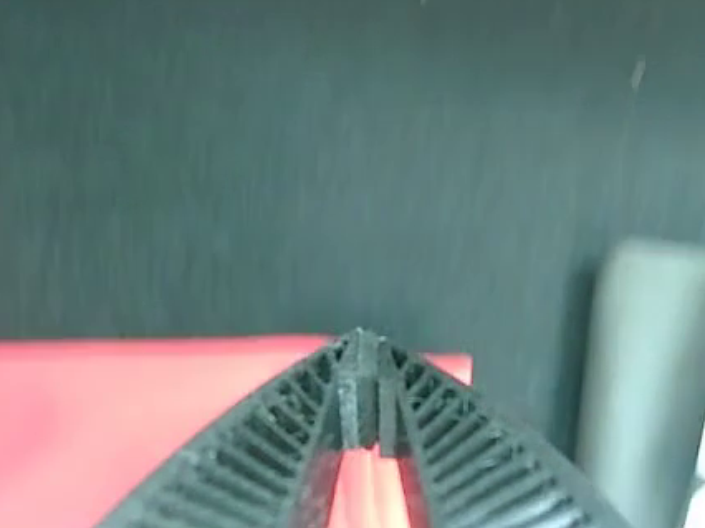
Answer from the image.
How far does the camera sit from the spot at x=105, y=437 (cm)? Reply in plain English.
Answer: The spot at x=105, y=437 appears at a camera distance of 18.1 cm.
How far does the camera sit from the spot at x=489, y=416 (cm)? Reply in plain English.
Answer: The spot at x=489, y=416 appears at a camera distance of 10.8 cm.
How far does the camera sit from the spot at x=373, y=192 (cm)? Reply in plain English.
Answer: The spot at x=373, y=192 appears at a camera distance of 18.3 cm.
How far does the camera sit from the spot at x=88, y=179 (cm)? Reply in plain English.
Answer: The spot at x=88, y=179 appears at a camera distance of 18.5 cm.
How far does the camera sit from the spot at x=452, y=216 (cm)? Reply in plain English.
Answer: The spot at x=452, y=216 appears at a camera distance of 18.2 cm.
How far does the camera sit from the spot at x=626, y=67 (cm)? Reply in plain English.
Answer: The spot at x=626, y=67 appears at a camera distance of 19.0 cm.
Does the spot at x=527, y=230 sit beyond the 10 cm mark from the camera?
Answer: yes
